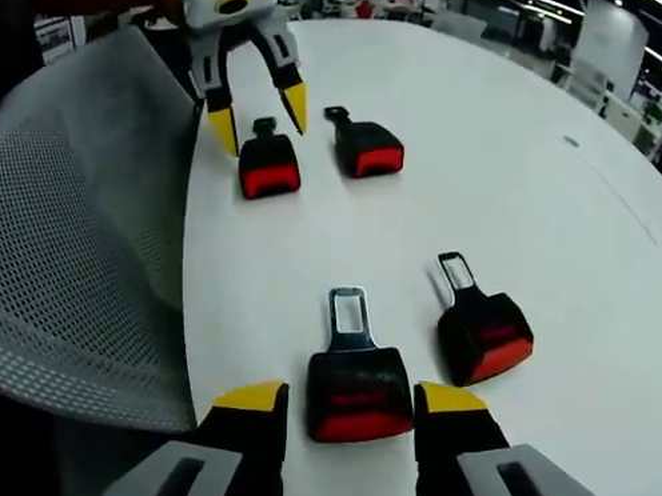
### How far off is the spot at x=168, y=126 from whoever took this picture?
30.0 cm

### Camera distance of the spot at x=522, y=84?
57.1 cm

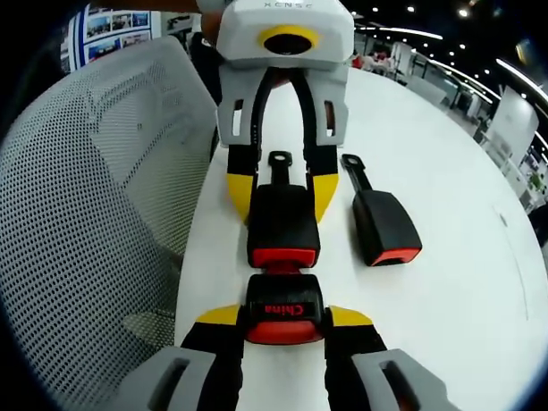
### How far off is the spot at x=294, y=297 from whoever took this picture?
10.5 cm

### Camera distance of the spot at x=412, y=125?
39.6 cm

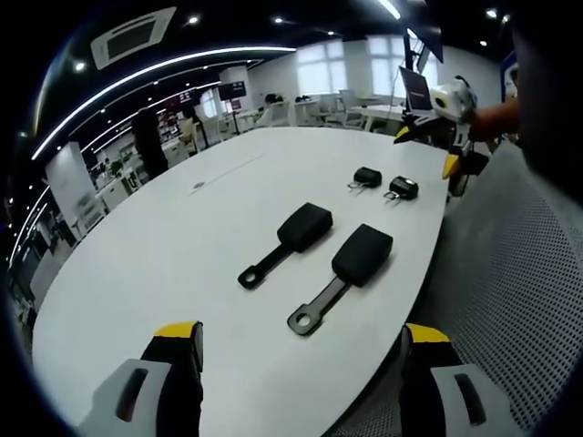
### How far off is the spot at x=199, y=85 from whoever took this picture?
362.7 cm

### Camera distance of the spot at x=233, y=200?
39.7 cm

